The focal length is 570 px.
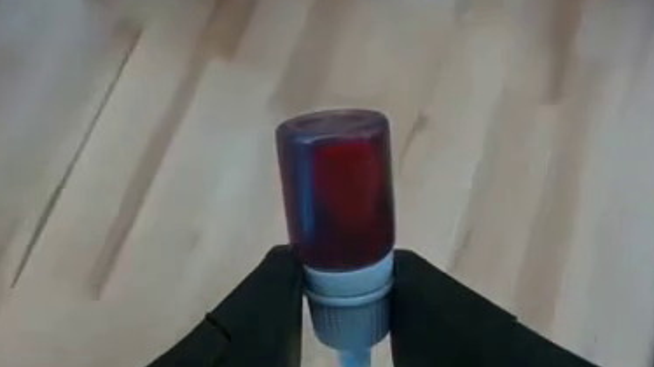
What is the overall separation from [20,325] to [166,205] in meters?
0.10

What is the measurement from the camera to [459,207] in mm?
352

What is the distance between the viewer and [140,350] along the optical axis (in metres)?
0.30

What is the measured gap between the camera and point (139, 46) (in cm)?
33.1

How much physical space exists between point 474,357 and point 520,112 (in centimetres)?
33.4

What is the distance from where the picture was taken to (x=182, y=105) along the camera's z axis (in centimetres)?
32.9

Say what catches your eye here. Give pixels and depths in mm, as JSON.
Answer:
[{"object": "wooden table", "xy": [166, 151], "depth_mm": 321}, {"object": "grey-white cap", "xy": [350, 311], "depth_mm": 97}]

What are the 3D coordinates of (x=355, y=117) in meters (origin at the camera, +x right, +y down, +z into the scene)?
(0.005, -0.011, 0.097)

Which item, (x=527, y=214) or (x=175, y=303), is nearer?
(x=175, y=303)

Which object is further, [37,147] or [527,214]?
[527,214]

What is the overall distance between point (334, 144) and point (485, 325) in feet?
0.11

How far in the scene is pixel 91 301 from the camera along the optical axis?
295 millimetres

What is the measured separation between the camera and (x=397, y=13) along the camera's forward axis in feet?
1.22

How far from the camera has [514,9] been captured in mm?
393

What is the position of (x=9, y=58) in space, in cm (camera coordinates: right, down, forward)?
(-18.3, -7.2, 31.3)

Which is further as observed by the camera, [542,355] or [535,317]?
[535,317]

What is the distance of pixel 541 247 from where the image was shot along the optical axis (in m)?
0.36

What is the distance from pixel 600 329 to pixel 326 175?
1.062 feet
